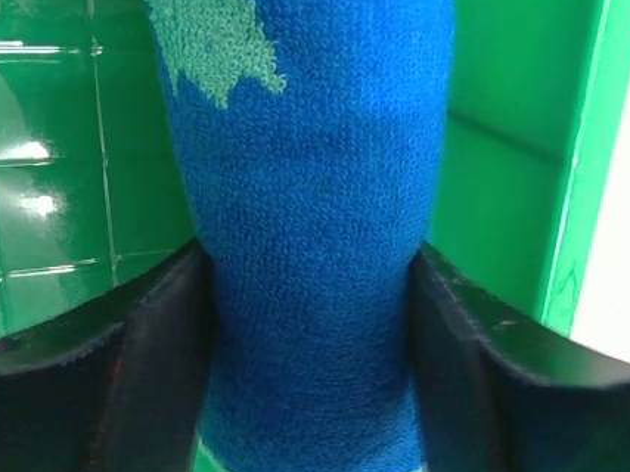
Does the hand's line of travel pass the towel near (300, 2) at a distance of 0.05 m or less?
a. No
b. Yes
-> a
